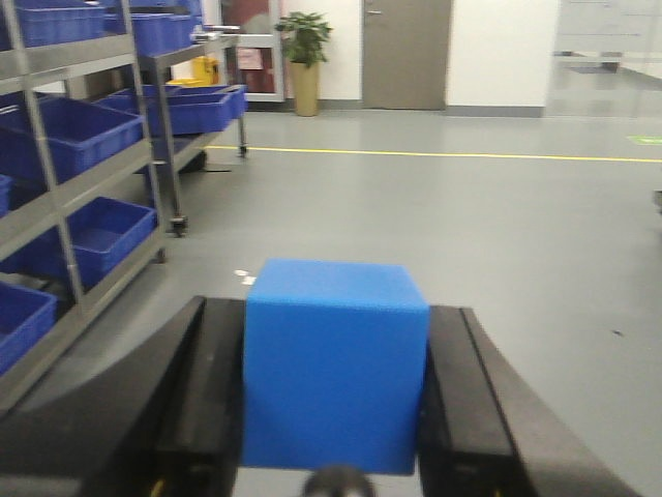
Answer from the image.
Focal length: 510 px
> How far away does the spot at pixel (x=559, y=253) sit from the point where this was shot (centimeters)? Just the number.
226.8
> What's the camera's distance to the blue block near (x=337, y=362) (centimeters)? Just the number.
9.3
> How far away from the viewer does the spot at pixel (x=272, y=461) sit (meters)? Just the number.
0.099
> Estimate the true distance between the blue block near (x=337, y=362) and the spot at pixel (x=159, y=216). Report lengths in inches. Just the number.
86.5
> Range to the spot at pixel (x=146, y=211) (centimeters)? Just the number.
209.1
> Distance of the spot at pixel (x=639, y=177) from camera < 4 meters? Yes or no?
yes
